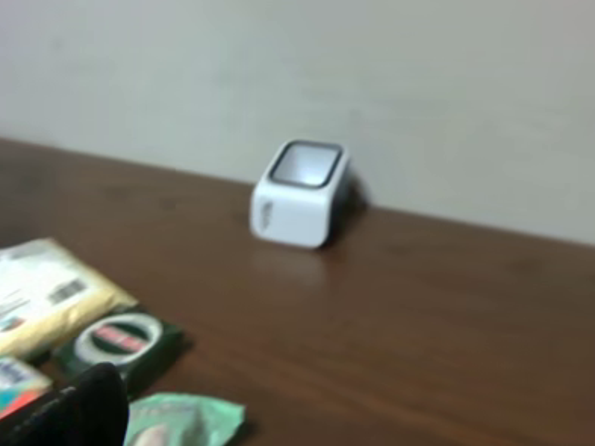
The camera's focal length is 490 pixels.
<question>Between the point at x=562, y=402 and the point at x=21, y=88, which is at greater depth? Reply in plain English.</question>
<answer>The point at x=21, y=88 lies farther out.</answer>
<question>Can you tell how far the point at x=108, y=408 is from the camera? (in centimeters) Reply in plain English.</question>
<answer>It's roughly 9 centimeters from the lens.</answer>
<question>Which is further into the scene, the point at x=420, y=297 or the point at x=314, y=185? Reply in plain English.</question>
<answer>The farther one is the point at x=314, y=185.</answer>
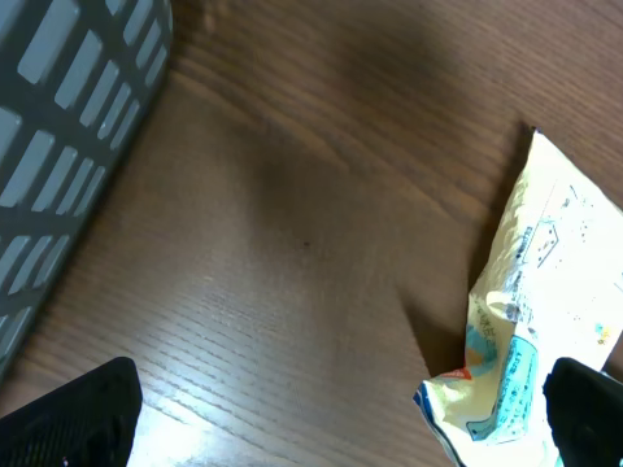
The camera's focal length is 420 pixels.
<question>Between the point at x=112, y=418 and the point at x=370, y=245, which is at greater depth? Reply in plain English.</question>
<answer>The point at x=370, y=245 lies farther out.</answer>
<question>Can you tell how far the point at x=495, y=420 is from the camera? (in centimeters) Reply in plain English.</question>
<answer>It's roughly 20 centimeters from the lens.</answer>
